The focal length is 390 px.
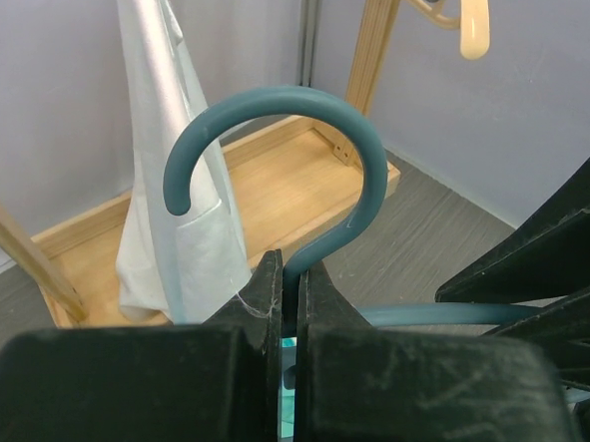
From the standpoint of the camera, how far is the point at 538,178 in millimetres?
669

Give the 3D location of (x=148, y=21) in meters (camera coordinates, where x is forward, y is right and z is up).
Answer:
(0.192, -0.073, 0.100)

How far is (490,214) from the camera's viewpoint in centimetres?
70.9

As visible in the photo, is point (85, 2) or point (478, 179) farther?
point (478, 179)

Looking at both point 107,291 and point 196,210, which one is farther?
point 107,291

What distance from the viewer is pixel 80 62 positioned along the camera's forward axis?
52.5 cm

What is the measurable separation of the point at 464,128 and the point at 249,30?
0.438 m

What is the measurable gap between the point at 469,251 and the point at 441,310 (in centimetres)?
55.9

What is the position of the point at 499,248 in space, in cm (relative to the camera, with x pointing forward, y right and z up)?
(15.3, 8.1, -1.1)

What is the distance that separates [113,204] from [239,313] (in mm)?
597

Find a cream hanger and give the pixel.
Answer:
(471, 15)

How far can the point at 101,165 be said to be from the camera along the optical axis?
2.119 feet

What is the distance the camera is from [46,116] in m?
0.532

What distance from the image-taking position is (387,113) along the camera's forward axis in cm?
81.5

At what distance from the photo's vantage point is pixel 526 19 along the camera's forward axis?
55.2cm

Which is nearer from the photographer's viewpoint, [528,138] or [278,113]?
[278,113]

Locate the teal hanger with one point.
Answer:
(304,100)

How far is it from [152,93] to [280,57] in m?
0.684

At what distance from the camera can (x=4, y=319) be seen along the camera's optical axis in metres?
0.544
